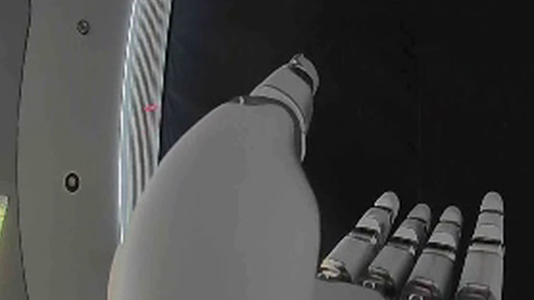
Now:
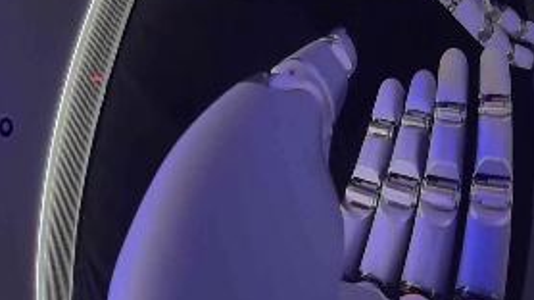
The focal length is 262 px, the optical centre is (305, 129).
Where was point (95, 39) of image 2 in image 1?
[139, 71]
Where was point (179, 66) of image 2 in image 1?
[227, 74]
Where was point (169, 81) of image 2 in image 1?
[221, 92]
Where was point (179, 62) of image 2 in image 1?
[226, 70]
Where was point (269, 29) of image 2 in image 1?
[311, 13]
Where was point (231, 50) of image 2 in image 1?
[276, 45]
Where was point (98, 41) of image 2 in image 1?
[143, 71]
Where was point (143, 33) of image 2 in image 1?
[184, 50]
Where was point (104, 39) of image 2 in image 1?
[148, 67]
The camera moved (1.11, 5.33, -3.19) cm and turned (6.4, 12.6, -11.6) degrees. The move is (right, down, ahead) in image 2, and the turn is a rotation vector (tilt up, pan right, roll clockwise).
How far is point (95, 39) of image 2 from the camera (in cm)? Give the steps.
Same point in image 1: (139, 71)
Lens distortion: too large to triangulate
Depth by eye ≈ 109.9 cm
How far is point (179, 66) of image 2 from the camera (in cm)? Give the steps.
Same point in image 1: (227, 74)
Lens distortion: too large to triangulate
Depth by eye ≈ 93.1 cm
